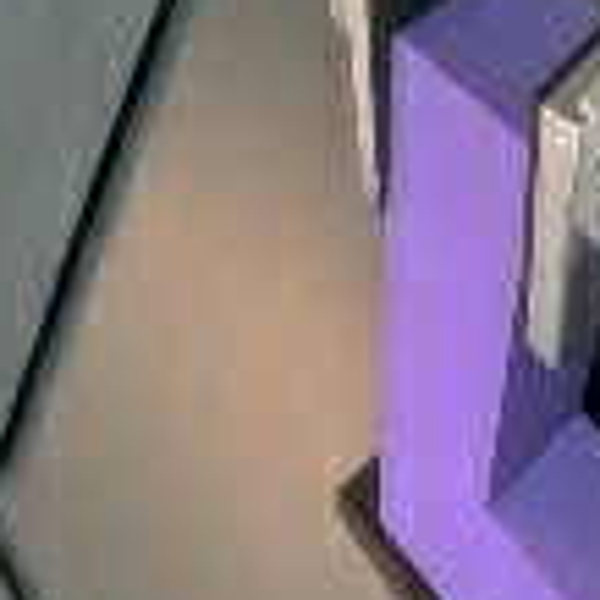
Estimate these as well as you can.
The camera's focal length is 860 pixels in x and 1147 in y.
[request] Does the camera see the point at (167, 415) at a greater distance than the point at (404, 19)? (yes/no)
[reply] yes
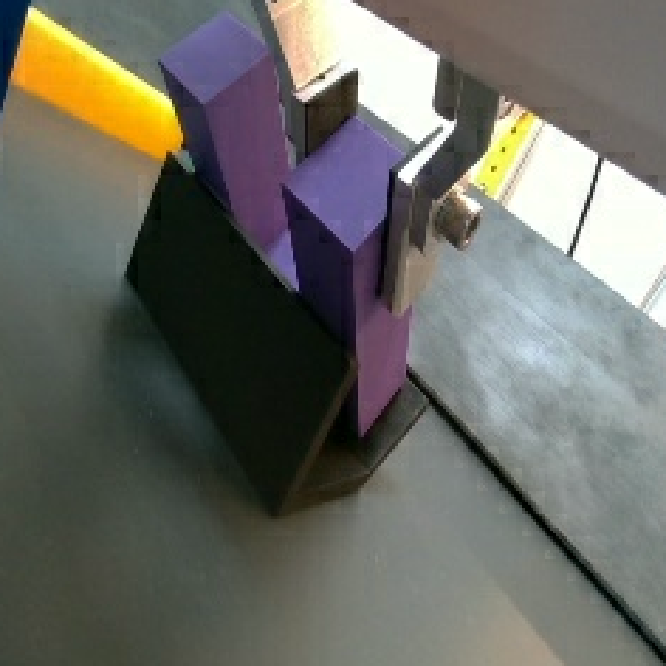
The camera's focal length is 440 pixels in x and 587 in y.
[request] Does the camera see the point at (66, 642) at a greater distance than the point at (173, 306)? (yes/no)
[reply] no
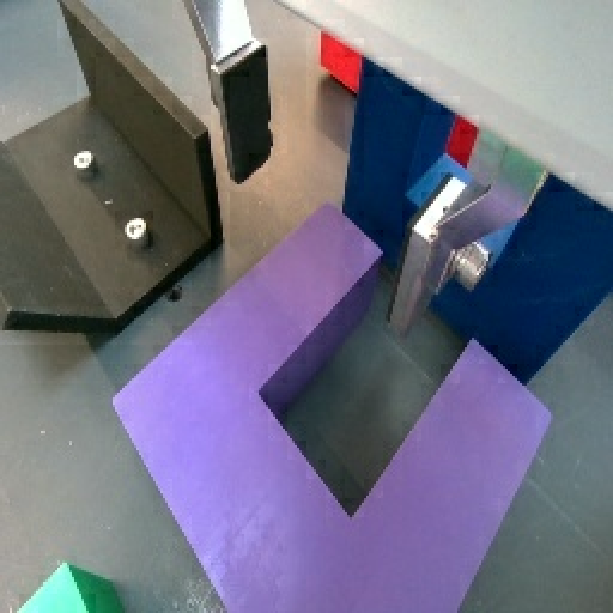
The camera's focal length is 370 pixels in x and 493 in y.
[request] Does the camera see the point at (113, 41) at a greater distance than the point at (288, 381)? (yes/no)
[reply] yes
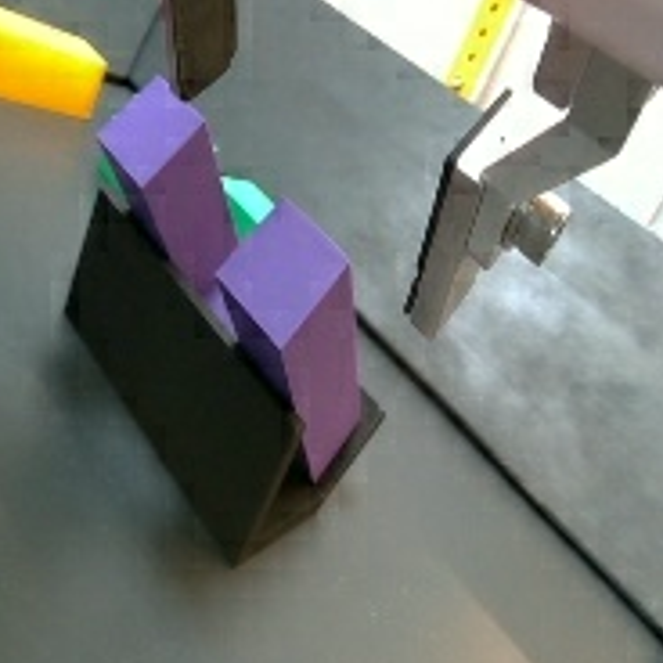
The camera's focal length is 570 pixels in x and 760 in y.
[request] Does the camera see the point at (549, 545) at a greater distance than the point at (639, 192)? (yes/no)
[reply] no
